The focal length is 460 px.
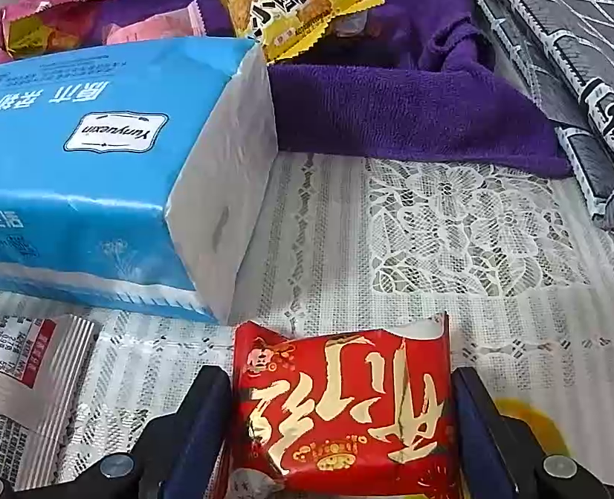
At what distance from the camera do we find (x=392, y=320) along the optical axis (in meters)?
0.14

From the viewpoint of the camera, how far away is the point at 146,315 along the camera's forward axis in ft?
0.47

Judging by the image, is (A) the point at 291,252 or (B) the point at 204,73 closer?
(B) the point at 204,73

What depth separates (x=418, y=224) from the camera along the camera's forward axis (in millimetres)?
161

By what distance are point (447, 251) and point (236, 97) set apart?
8.6cm

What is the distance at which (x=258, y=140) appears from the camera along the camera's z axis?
155mm

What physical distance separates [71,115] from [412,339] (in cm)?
11.2

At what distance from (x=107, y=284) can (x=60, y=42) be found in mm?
193

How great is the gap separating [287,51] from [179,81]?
0.07 meters

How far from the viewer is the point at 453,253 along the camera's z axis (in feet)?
0.50

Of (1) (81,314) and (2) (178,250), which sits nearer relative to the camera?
(2) (178,250)

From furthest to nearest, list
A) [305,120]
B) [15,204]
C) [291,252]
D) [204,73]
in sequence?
[305,120]
[291,252]
[204,73]
[15,204]

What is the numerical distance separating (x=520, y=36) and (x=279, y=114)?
0.15 metres

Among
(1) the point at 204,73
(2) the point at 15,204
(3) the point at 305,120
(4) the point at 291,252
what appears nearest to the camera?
(2) the point at 15,204

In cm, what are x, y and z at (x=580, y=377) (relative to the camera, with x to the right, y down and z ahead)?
(8.2, 3.9, 11.7)

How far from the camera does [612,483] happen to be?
94mm

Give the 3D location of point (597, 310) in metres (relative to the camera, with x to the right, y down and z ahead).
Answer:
(0.098, 0.020, 0.131)

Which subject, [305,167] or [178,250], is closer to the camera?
[178,250]

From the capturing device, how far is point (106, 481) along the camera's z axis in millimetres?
69

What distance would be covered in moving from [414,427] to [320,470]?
0.02 meters

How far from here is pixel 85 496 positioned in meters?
0.06

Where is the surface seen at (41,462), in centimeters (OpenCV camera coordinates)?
(-7.9, 6.1, 10.7)

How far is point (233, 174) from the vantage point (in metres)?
0.13
